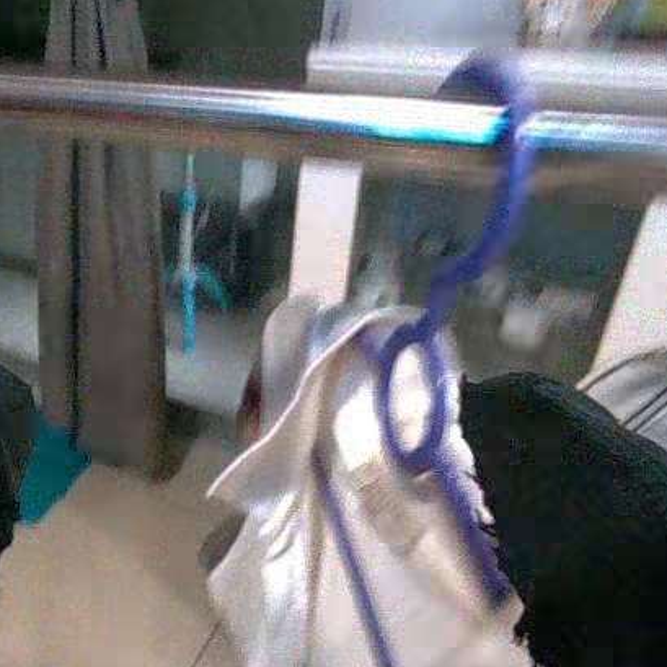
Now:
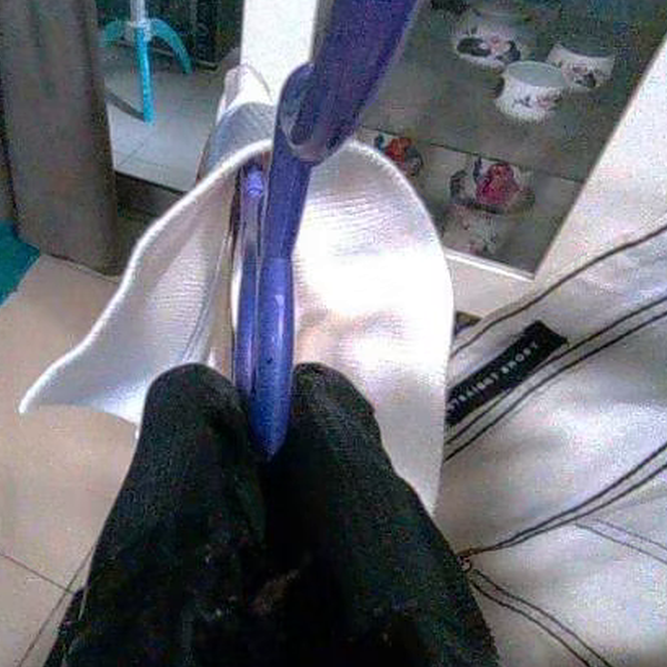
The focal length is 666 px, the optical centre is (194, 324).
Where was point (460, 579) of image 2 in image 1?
on the gripper
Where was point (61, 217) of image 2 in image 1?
[116, 430]
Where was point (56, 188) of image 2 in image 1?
[115, 403]
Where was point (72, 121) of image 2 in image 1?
[137, 346]
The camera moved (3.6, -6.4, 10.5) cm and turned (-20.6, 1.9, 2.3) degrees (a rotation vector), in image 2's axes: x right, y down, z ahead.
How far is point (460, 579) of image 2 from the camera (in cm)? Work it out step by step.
Same point in image 1: it moves with the camera, so can't triangulate
Depth: about 6.3 cm
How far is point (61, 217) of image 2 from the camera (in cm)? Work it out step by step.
Same point in image 1: (116, 430)
Lens distortion: small
Corrected for the turn = (116, 430) rotated by (20.6, -1.9, -2.3) degrees = (92, 191)
Disparity in x = 92 - 61 = 31 px
Pixels from centre = 92 - 194 = -102 px
Depth = (focal length * move right - pixels from centre * move ahead) / disparity = (666 * 3.6 - (-102) * 10.5) / 31 = (2397.6 - (-1071)) / 31 = 3468.6 / 31 = 111.9 cm
